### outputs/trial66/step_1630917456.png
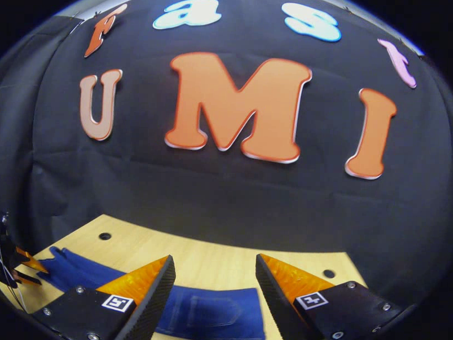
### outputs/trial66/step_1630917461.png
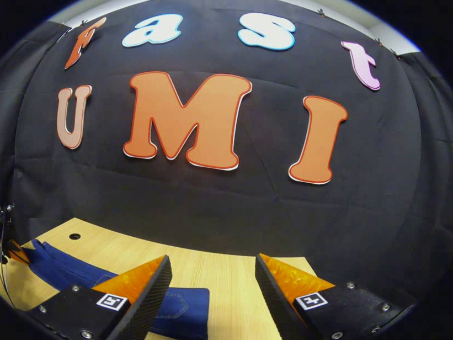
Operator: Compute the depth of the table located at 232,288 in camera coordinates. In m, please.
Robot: The table located at 232,288 sits about 0.473 m away.
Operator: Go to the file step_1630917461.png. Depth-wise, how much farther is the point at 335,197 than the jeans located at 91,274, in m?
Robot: The point at 335,197 is farther by 0.224 m.
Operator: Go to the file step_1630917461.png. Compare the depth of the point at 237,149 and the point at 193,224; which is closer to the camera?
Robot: It's the point at 237,149.
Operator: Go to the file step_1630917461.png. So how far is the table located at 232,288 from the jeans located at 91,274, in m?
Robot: 0.484 m
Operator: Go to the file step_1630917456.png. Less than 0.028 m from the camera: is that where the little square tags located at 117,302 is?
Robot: nope
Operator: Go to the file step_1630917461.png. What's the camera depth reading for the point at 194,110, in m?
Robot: 0.494 m, roughly.
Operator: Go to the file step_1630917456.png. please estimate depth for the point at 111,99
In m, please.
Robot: Somewhere near 0.487 m.
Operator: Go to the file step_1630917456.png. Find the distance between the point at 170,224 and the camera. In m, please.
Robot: It's about 0.652 m away.
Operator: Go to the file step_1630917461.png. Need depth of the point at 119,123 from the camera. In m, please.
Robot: About 0.511 m from the camera.
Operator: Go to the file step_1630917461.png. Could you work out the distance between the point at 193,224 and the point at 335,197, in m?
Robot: Just about 0.551 m.
